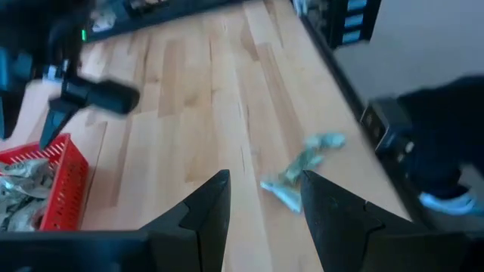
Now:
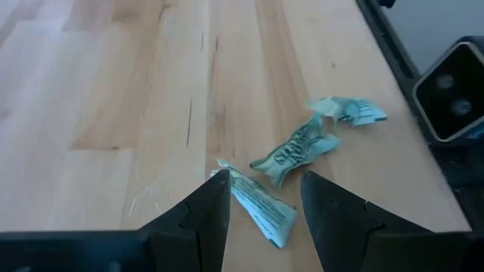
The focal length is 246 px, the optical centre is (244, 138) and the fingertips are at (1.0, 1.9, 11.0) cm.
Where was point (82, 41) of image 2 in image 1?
[171, 121]
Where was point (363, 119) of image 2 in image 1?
[334, 144]
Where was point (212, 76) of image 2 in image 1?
[249, 130]
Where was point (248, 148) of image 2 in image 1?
[276, 168]
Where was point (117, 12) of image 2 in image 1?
[186, 100]
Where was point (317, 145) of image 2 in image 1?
[311, 161]
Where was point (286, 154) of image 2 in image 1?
[296, 167]
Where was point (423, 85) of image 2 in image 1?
[363, 120]
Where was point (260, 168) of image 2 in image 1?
[283, 177]
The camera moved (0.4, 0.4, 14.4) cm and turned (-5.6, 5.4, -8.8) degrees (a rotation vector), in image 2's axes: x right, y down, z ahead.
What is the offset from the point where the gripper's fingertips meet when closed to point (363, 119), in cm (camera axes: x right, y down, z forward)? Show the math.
Match in image 1: (334, 144)
Lens distortion: small
Corrected for the turn = (334, 144) rotated by (5.6, -5.4, 8.8) degrees = (308, 132)
Disparity in x = 308 - 363 = -55 px
Pixels from centre = 308 - 244 = 64 px
Depth = (focal length * move right - pixels from centre * move ahead) / disparity = (246 * 0.4 - 64 * 14.4) / (-55) = (98.4 - 921.6) / (-55) = -823.2 / (-55) = 15.0 cm
Right of the camera = (x - centre x) * depth / focal length = (363 - 244) * 15.0 / 246 = 7.3 cm
Down from the camera = (y - centre y) * depth / focal length = (119 - 138) * 15.0 / 246 = -1.2 cm
From the fingertips = (right, down, depth) - fingertips = (7.3, -1.2, 15.0) - (1.0, 1.9, 11.0) = (6.3, -3.1, 4.0) cm
If I closed now, would that point be between the fingertips? no
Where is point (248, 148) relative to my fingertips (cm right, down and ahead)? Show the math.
Match in image 1: (276, 168)
Lens distortion: small
Corrected for the turn = (276, 168) rotated by (5.6, -5.4, 8.8) degrees = (250, 146)
Disparity in x = 250 - 248 = 2 px, too small to triangulate
Estimated depth: about 15.4 cm
Right of the camera = (x - centre x) * depth / focal length = (248 - 244) * 15.4 / 246 = 0.3 cm
Down from the camera = (y - centre y) * depth / focal length = (148 - 138) * 15.4 / 246 = 0.6 cm
From the fingertips = (right, down, depth) - fingertips = (0.3, 0.6, 15.4) - (1.0, 1.9, 11.0) = (-0.7, -1.3, 4.4) cm
If I closed now, would that point be between the fingertips? no
